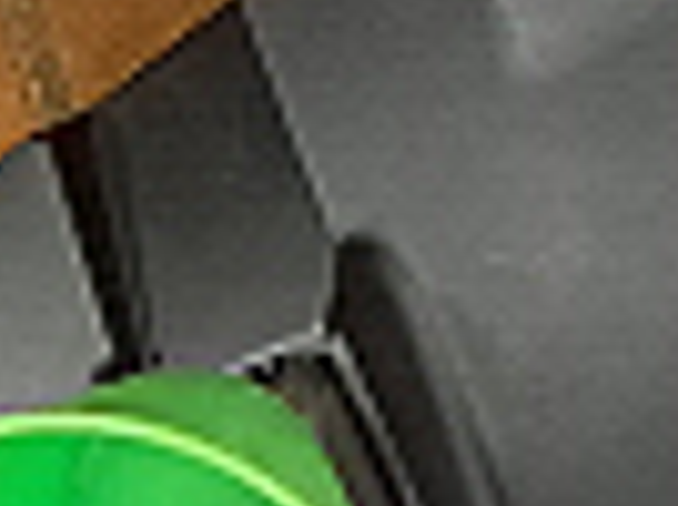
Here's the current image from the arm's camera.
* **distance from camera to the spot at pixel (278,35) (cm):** 53.0
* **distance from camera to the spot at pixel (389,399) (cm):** 46.5
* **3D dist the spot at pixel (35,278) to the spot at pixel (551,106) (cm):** 38.5
